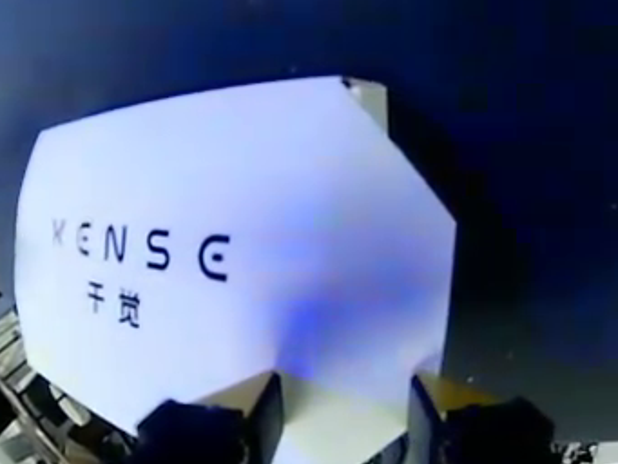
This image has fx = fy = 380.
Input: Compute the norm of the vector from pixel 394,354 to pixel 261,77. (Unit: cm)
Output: 12.6 cm.
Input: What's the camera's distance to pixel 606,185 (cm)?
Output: 11.3 cm.
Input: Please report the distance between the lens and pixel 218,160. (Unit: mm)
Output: 130 mm.
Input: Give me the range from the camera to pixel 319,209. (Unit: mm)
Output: 114 mm.
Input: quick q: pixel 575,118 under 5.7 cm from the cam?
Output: No.
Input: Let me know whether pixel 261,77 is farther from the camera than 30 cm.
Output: No.
